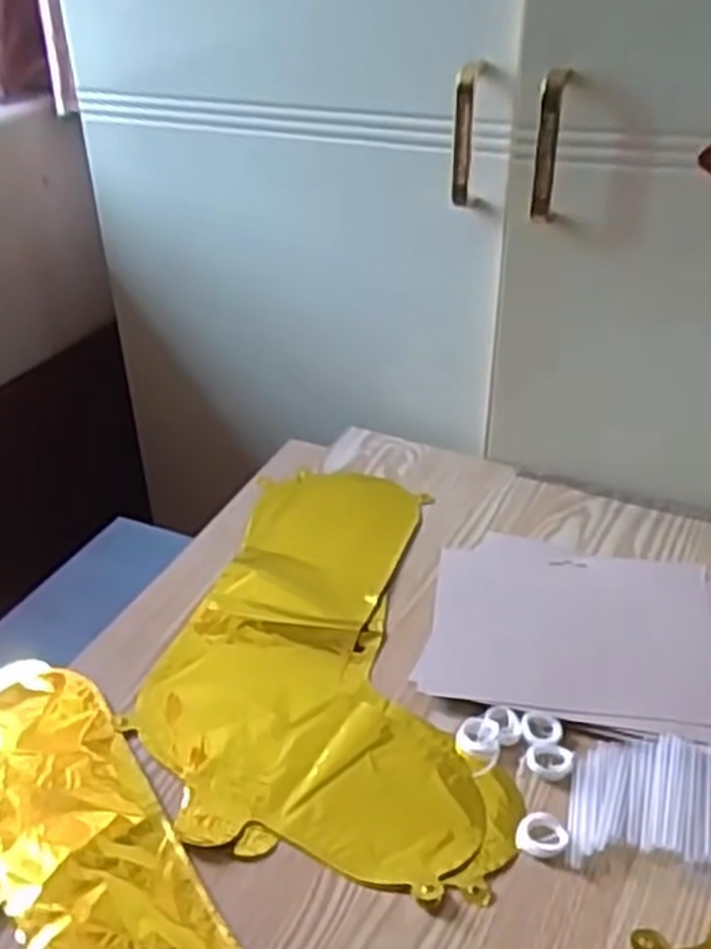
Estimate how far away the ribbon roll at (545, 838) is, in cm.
54.9
